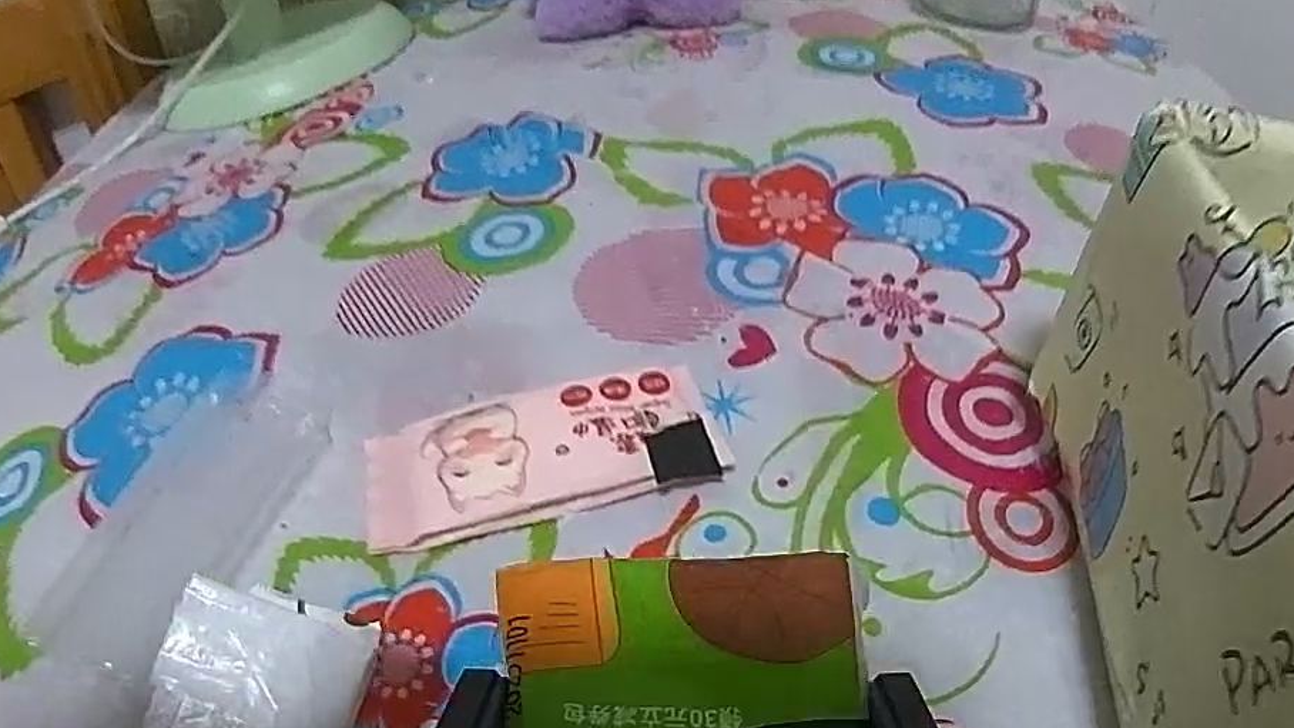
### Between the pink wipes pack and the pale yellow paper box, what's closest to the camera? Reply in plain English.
Between the pink wipes pack and the pale yellow paper box, the one that comes first in depth is the pale yellow paper box.

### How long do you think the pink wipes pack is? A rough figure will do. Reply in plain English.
Measured along its longest side, the pink wipes pack is about 90 mm.

